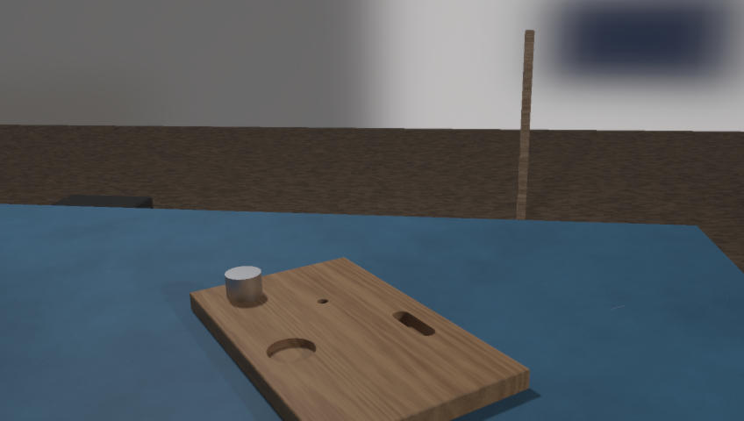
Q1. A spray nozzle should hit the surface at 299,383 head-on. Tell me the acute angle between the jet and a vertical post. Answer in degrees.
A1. 0

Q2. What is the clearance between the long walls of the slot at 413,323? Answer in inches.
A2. 0.4

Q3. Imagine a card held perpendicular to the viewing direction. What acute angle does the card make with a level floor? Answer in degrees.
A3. 73

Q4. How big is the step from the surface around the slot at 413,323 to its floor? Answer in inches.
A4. 0.3

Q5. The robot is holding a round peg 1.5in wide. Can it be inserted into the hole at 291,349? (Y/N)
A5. N

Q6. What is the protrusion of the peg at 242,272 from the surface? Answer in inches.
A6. 0.5

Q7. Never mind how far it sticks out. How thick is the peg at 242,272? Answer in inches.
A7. 0.7

